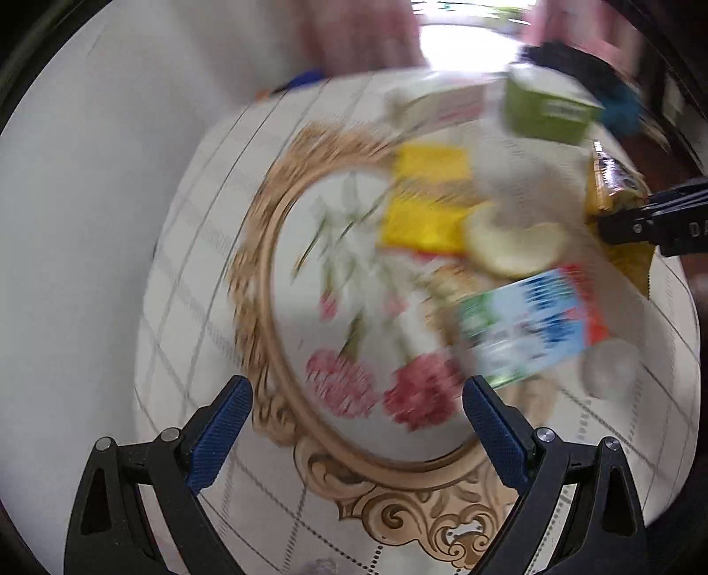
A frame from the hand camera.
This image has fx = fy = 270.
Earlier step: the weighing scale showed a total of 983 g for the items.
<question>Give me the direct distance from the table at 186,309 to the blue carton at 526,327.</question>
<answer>22.1 cm</answer>
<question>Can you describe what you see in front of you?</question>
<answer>I see my open gripper over a table with a patterned covering, several small boxes and other items on it, and another gripper at the right holding a shiny wrapped item.</answer>
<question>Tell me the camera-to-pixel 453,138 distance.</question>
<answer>18.4 cm</answer>
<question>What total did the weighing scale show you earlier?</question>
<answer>983 g</answer>
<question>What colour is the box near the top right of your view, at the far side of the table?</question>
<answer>The box is green with a whitish top.</answer>
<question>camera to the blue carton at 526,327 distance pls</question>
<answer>10.1 cm</answer>
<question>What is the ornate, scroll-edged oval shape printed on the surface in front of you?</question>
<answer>It is a decorative frame pattern on the table covering.</answer>
